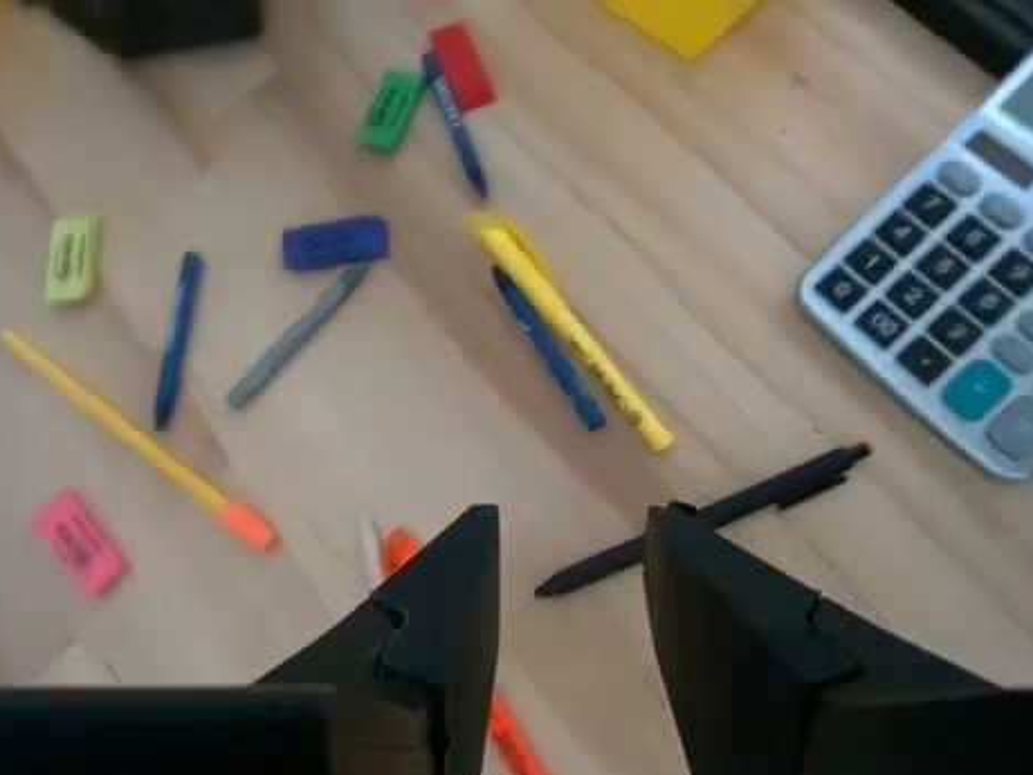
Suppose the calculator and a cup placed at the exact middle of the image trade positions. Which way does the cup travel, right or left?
Right
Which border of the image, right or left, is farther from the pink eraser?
Right
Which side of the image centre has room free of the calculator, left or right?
Left
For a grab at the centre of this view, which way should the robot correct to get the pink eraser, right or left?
Left
